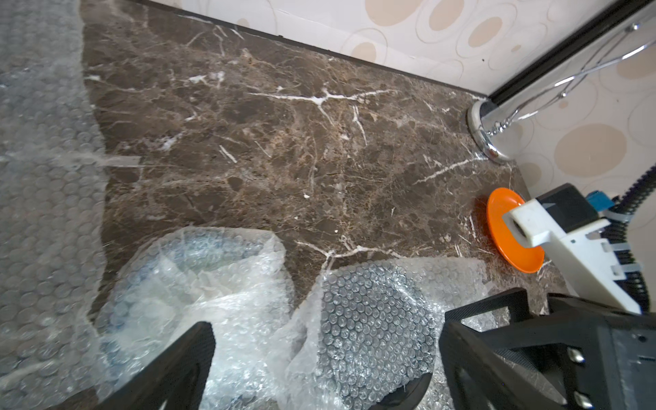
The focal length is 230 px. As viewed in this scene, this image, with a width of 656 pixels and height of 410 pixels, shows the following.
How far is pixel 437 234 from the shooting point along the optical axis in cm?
36.6

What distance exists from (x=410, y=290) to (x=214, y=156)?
0.922 feet

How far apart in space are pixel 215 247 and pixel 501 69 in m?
0.716

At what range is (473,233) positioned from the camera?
0.403 m

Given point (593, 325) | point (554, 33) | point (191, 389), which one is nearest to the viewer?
point (191, 389)

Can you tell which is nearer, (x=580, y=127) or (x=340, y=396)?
(x=340, y=396)

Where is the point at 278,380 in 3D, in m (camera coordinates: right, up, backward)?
(-0.040, -0.140, -0.195)

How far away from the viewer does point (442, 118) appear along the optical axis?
473mm

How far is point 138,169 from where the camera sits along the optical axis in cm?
22.9

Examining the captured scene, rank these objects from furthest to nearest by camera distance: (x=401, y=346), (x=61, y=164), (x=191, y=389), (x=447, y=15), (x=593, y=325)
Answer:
(x=447, y=15) → (x=401, y=346) → (x=61, y=164) → (x=593, y=325) → (x=191, y=389)

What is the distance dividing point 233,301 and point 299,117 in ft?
0.781

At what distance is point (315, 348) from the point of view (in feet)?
0.753

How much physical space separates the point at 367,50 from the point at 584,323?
47.3 cm

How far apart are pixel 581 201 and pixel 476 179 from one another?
1.001 ft

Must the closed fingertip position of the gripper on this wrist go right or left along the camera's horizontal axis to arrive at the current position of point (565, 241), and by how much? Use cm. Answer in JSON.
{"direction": "right", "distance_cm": 17.8}

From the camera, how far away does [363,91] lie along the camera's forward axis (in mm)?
401

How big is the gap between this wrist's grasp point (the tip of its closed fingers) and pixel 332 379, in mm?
170

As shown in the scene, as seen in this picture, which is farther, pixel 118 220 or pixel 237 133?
pixel 237 133

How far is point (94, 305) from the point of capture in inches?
7.34

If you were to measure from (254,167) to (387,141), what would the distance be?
227mm

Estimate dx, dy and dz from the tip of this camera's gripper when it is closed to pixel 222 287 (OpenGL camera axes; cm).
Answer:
(-8.8, -1.6, -10.3)

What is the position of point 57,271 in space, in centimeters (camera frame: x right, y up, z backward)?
(-21.6, -5.0, -18.4)

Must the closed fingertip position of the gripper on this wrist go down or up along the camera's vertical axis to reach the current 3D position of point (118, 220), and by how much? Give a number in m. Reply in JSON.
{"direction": "up", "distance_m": 0.037}

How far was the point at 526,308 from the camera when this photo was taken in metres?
0.221

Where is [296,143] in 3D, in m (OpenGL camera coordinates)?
(-0.040, 0.078, -0.312)

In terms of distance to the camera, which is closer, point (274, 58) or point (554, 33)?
point (274, 58)

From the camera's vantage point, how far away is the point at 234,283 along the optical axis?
202 millimetres
